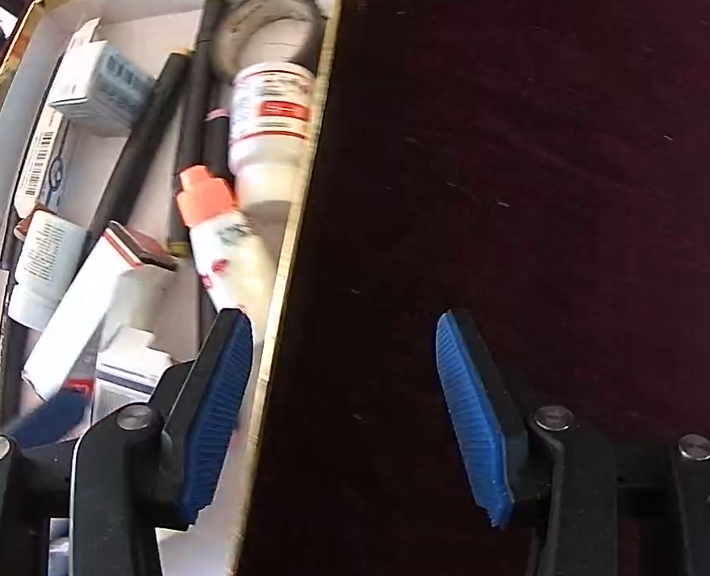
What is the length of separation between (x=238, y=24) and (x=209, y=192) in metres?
0.10

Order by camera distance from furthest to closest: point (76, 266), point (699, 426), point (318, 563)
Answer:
point (76, 266)
point (318, 563)
point (699, 426)

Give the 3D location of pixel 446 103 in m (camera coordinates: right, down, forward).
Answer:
(0.043, -0.084, 0.217)

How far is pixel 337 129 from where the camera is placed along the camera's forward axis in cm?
23.0

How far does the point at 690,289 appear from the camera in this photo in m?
0.18

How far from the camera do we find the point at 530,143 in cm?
20.4

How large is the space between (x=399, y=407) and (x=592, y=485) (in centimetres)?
14.1

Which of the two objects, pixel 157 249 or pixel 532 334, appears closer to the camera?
pixel 532 334

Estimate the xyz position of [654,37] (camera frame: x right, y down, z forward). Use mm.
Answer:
(149, -116, 190)

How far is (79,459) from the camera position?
0.223 ft

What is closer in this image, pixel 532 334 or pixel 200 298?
pixel 532 334

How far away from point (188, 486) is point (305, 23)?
0.23 meters

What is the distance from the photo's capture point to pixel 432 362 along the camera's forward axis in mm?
204

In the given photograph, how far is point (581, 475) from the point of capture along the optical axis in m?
0.07

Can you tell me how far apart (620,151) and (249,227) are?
166 millimetres

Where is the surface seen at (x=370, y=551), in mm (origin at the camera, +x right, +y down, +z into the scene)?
(7, 117, 198)

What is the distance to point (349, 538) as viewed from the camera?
0.20 m

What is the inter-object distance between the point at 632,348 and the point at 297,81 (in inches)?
7.44

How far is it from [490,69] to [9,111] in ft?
1.04

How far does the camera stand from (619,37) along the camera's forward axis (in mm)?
196

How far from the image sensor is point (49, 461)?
0.240ft

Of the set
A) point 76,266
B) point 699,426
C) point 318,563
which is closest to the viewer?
point 699,426

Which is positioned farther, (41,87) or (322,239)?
(41,87)
